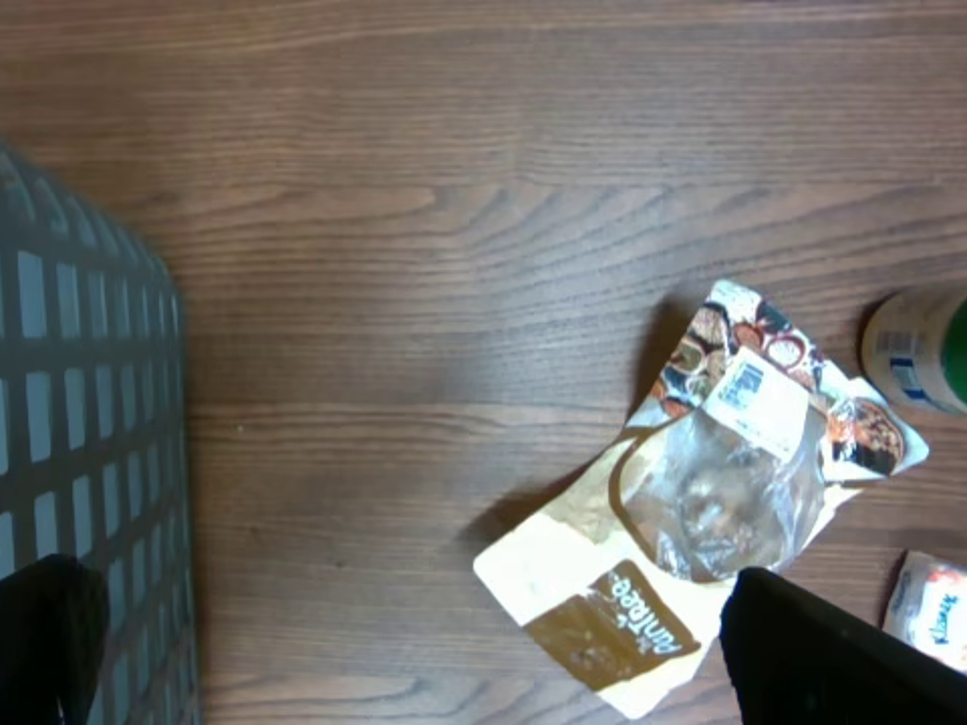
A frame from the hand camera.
Facing the lens head-on, would the green-lidded jar be off to your left or right? Left
If you covered the left half of this photo with your hand, would most of the green-lidded jar still be visible? Yes
